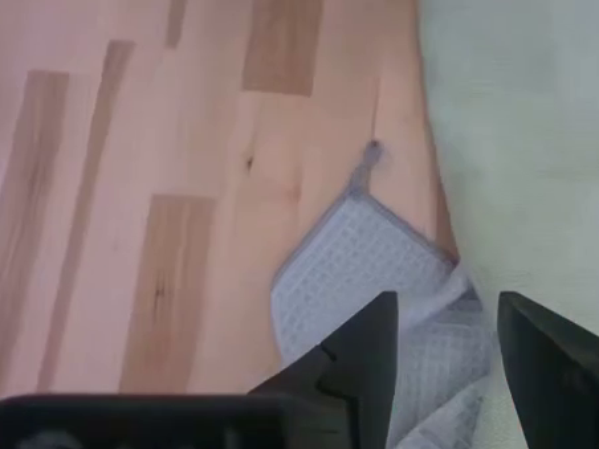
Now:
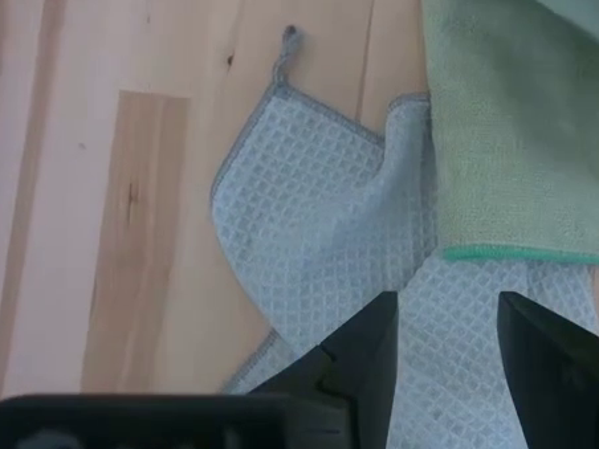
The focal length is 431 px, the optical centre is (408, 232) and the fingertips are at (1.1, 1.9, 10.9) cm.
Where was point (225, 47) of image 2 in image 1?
[246, 149]
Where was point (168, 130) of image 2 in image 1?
[195, 228]
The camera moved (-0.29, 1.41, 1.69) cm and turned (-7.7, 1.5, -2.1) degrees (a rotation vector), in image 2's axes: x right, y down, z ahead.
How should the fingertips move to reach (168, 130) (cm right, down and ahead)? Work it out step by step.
Same point in image 1: (195, 228)
Lens distortion: small
Without the rotation = (195, 228) rotated by (7.7, -1.5, 2.1) degrees = (180, 161)
Disparity in y = 161 - 130 = 31 px
Pixels from centre = 161 - 232 = -71 px
Depth = (focal length * move down - pixels from centre * move ahead) / disparity = (431 * 1.41 - (-71) * 1.69) / 31 = (607.71 - (-119.99)) / 31 = 727.7 / 31 = 23.5 cm
Right of the camera = (x - centre x) * depth / focal length = (168 - 408) * 23.5 / 431 = -13.1 cm
Down from the camera = (y - centre y) * depth / focal length = (130 - 232) * 23.5 / 431 = -5.6 cm
From the fingertips = (right, down, depth) - fingertips = (-13.1, -5.6, 23.5) - (1.1, 1.9, 10.9) = (-14.2, -7.5, 12.6) cm
Between the fingers? no
